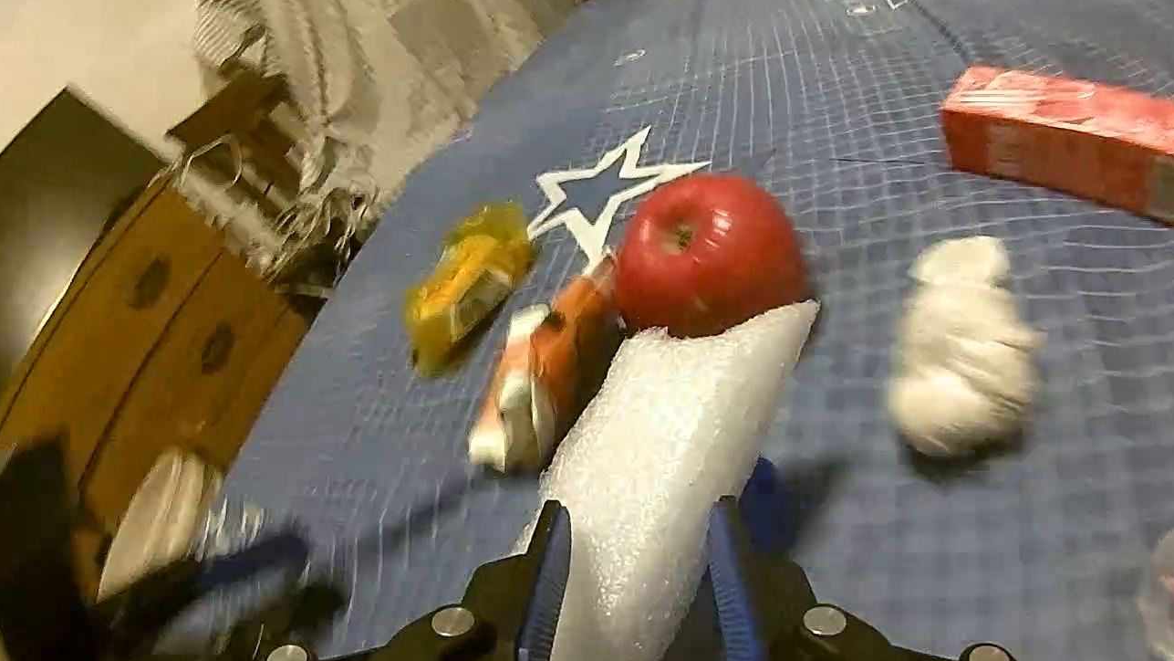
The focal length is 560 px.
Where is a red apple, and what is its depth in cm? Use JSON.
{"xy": [708, 253], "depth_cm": 18.2}
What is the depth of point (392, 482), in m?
0.284
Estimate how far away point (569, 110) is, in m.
0.518
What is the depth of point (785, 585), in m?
0.087
